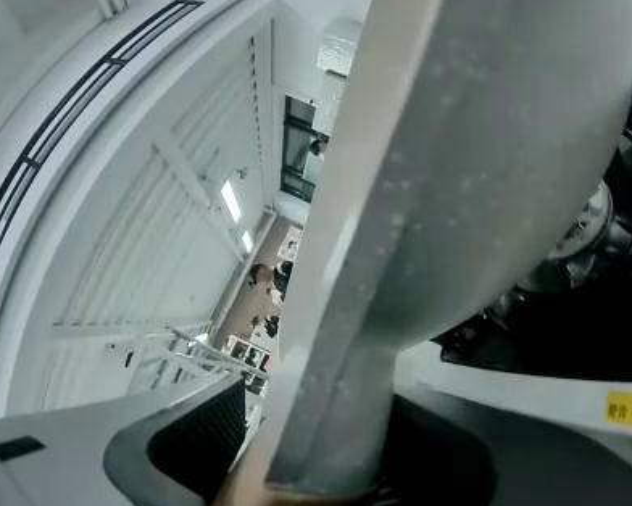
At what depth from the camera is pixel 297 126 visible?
392.2cm

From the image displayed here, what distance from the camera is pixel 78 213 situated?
3.692 ft

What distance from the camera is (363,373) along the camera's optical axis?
99mm

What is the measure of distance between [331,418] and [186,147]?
2840 mm

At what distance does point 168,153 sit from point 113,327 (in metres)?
1.945

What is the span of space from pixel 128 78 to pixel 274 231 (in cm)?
481.2

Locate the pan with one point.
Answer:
(476, 128)

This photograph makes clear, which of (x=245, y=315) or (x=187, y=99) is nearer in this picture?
(x=187, y=99)

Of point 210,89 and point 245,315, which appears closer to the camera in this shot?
point 210,89

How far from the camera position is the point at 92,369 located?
1.946 meters

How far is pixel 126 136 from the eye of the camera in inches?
49.02

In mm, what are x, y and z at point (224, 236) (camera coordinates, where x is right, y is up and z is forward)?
(-1664, 318, 4278)

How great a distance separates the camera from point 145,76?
1.335 meters

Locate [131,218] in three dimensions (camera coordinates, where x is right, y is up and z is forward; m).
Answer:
(-1.734, 0.342, 1.942)

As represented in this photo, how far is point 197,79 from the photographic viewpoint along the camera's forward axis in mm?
1596

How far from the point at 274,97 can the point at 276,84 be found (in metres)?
0.267

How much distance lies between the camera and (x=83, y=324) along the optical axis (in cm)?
166.6

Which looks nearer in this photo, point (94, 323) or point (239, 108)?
point (94, 323)
